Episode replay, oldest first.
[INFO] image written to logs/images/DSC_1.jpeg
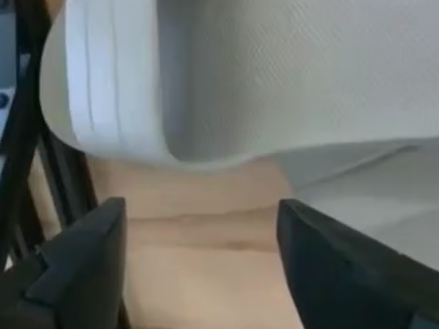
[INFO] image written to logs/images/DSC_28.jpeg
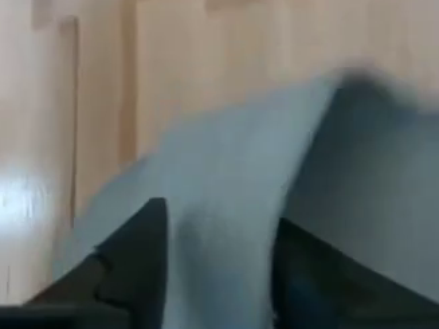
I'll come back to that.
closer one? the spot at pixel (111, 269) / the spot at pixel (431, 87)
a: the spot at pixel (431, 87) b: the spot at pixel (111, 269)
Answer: b: the spot at pixel (111, 269)
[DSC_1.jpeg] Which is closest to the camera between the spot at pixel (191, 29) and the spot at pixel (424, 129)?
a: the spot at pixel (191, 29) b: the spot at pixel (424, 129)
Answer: b: the spot at pixel (424, 129)
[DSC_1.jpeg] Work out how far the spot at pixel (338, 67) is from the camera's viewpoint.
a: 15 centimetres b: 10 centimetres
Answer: a: 15 centimetres
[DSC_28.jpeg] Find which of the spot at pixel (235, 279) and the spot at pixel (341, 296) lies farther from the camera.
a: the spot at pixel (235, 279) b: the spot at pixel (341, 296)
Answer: a: the spot at pixel (235, 279)
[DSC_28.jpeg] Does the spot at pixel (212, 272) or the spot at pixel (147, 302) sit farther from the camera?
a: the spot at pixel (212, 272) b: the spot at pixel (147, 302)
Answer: a: the spot at pixel (212, 272)
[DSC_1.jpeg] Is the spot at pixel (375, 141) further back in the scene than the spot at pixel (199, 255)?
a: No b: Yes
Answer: a: No
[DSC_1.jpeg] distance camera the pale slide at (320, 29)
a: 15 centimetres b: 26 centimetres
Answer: a: 15 centimetres
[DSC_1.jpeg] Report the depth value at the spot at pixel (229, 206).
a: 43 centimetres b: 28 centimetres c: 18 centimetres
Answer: b: 28 centimetres
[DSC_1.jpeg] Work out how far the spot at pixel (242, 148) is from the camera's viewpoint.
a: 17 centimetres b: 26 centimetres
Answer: a: 17 centimetres
